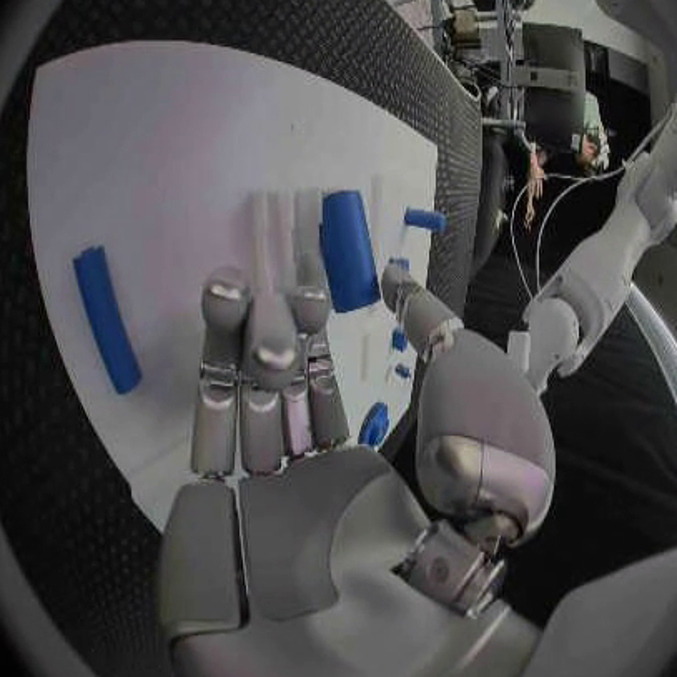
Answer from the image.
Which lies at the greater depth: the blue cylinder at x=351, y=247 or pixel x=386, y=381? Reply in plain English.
Pixel x=386, y=381 is deeper.
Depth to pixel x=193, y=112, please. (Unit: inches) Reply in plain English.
2.8 inches, roughly.
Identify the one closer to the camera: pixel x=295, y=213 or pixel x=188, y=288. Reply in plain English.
Pixel x=188, y=288, I think.
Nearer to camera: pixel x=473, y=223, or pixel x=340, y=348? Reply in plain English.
Pixel x=340, y=348 is nearer.
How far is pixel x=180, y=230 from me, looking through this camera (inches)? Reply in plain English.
Pixel x=180, y=230 sits about 3.4 inches away.
